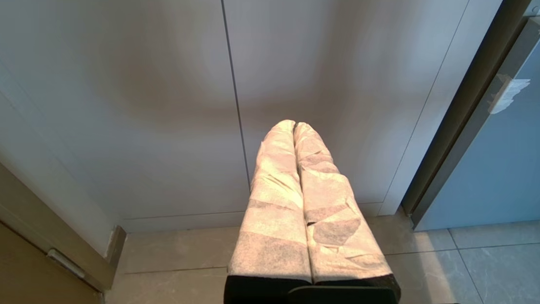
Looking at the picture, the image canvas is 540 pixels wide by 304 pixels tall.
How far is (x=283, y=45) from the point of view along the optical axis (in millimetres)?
637

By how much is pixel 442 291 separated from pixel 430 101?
64.2 centimetres

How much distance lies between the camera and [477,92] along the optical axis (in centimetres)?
75.6

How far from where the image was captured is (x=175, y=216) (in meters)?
1.077

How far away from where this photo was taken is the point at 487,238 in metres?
1.152

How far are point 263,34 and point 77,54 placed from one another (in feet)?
1.159

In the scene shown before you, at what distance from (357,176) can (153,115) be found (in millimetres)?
620

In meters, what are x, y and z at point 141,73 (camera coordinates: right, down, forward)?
(-0.264, -0.161, 0.648)

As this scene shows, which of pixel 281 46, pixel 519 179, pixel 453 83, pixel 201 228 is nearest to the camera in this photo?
pixel 281 46

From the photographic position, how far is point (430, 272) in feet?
3.548

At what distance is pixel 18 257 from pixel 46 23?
1.550 feet

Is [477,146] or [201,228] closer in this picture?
[477,146]

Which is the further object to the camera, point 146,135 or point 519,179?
point 519,179

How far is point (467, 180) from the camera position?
0.921 metres

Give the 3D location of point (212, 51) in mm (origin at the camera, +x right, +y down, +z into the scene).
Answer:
(-115, -198, 628)

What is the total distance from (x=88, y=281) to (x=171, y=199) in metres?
0.320

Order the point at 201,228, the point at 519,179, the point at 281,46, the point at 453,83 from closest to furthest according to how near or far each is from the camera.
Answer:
the point at 281,46 < the point at 453,83 < the point at 519,179 < the point at 201,228

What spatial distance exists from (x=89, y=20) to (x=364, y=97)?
585mm

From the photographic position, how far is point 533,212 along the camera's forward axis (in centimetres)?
111.3

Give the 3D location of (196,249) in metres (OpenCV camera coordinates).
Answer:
(-0.260, 0.340, 1.122)

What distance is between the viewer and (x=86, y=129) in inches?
29.11

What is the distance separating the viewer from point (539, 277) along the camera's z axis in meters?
1.068

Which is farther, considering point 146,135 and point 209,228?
point 209,228
